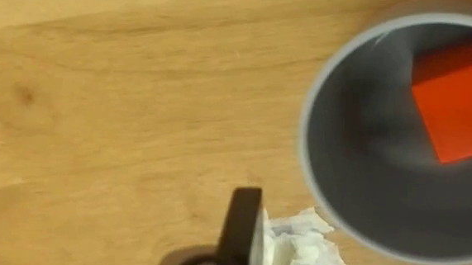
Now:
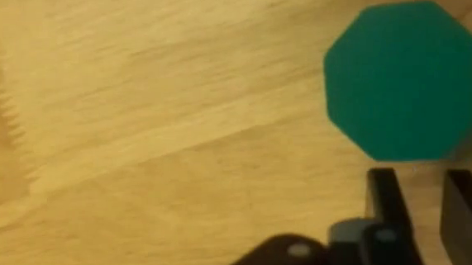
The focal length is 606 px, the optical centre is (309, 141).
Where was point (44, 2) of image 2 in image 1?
out of view
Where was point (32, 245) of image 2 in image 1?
out of view
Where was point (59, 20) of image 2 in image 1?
out of view
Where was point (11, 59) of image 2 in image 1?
out of view
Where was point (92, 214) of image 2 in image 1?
out of view
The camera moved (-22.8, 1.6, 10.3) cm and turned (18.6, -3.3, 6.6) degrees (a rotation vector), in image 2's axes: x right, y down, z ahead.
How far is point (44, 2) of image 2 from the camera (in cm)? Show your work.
Match in image 1: out of view, so can't triangulate
Depth by eye ~ 19.9 cm
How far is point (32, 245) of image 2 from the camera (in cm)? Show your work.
Match in image 1: out of view, so can't triangulate
Depth by eye ~ 21.4 cm
